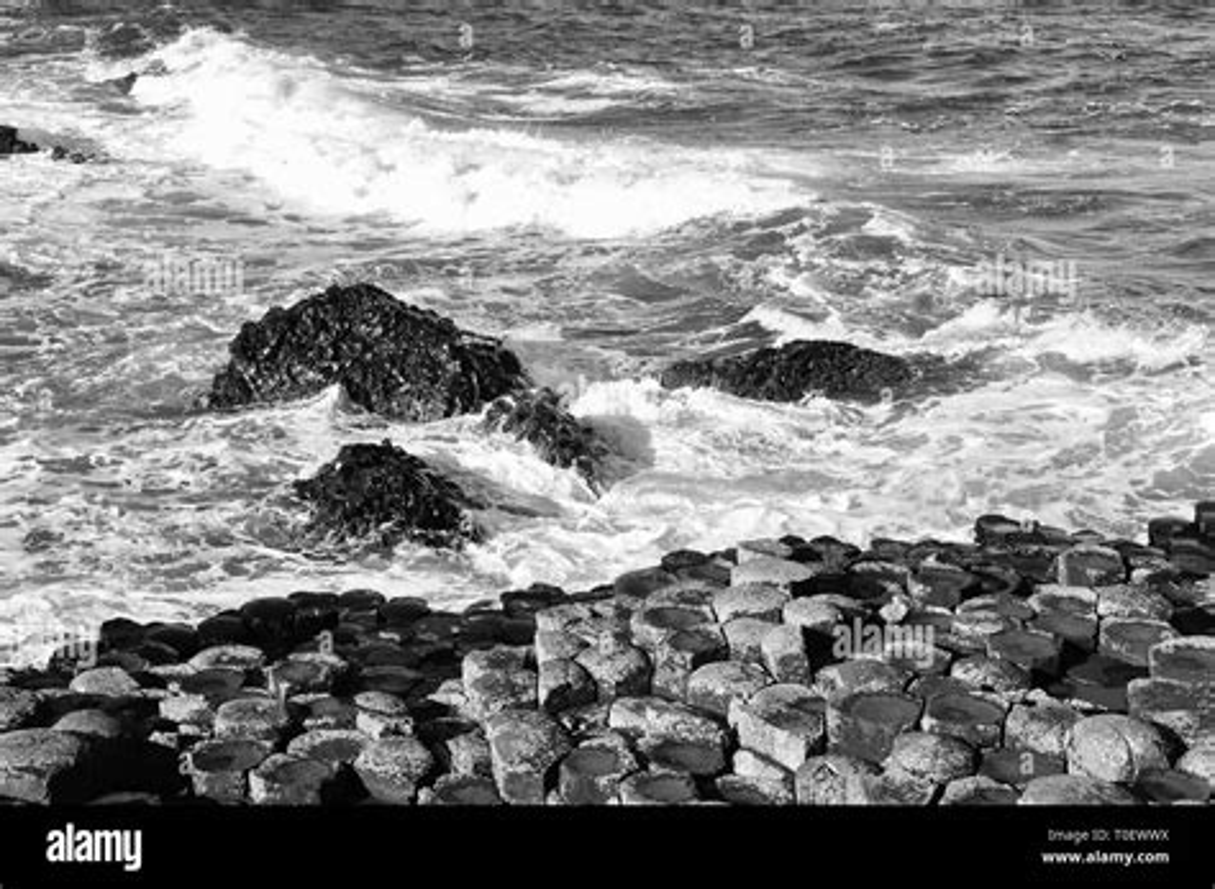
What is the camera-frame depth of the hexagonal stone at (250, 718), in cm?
792.6
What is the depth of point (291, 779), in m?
7.383
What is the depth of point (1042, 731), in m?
7.586
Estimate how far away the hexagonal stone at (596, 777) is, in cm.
738.7
